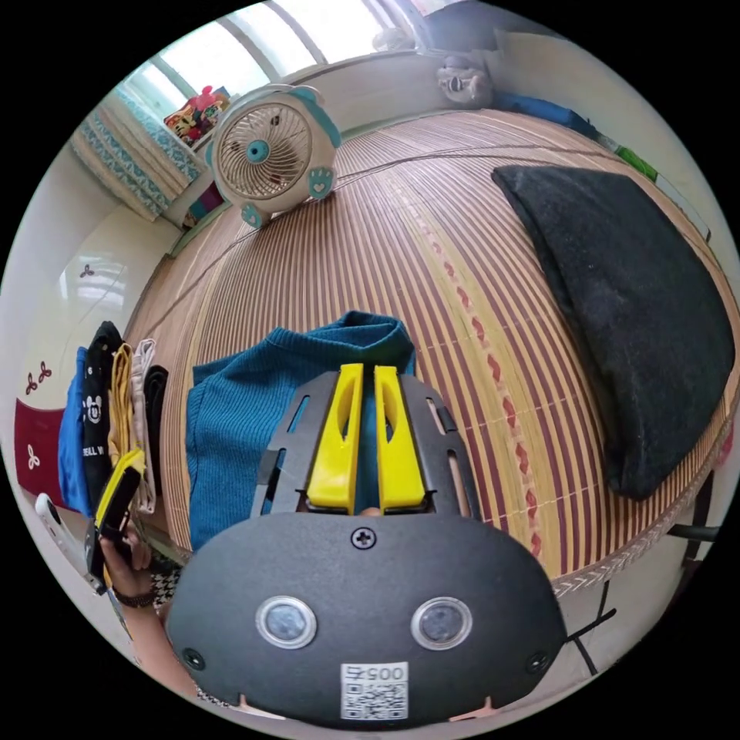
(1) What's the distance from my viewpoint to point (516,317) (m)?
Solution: 0.165 m
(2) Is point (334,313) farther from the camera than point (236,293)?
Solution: no
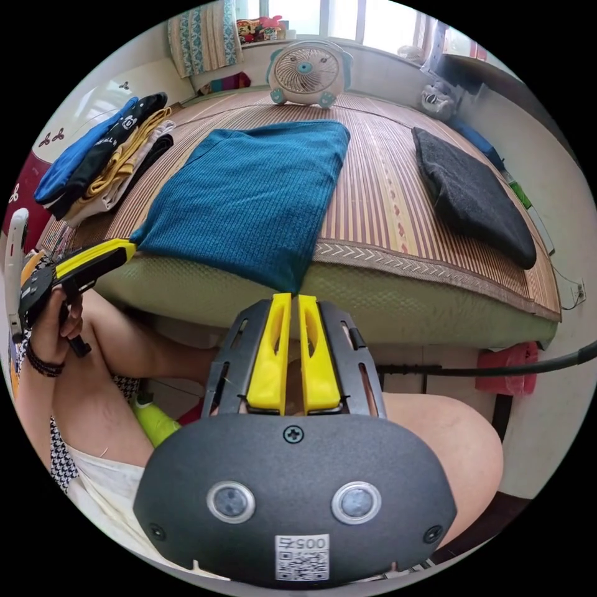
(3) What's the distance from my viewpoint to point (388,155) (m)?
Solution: 0.271 m
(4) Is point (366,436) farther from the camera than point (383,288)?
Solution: no
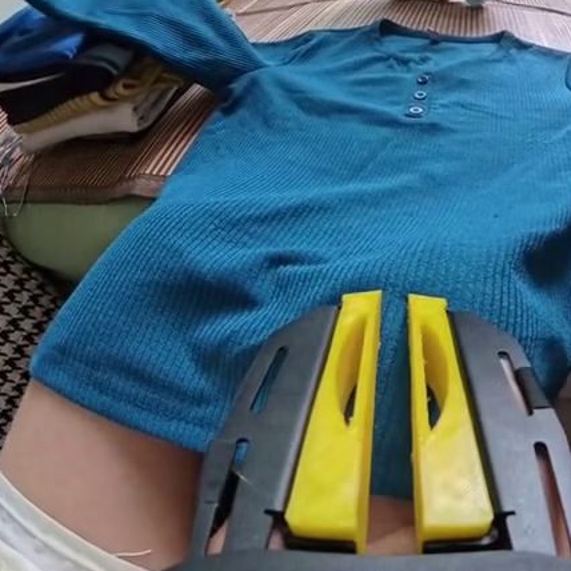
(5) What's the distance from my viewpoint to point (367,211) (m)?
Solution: 0.326 m
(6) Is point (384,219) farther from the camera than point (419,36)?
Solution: no
